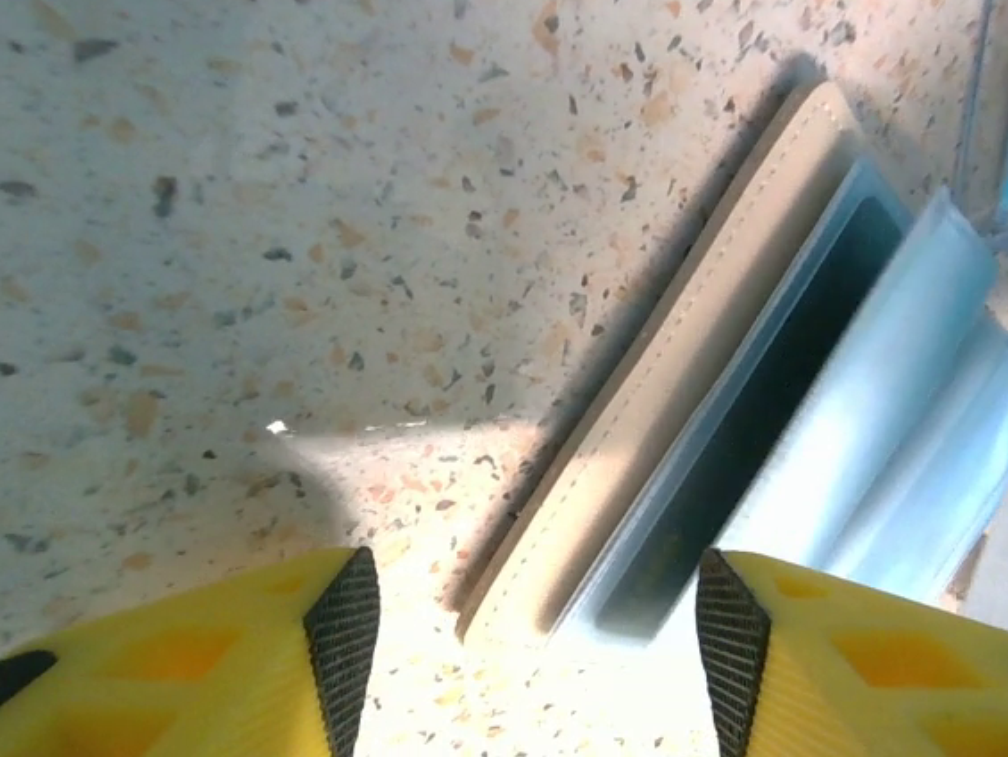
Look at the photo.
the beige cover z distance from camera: 4 inches
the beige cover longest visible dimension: 4 inches
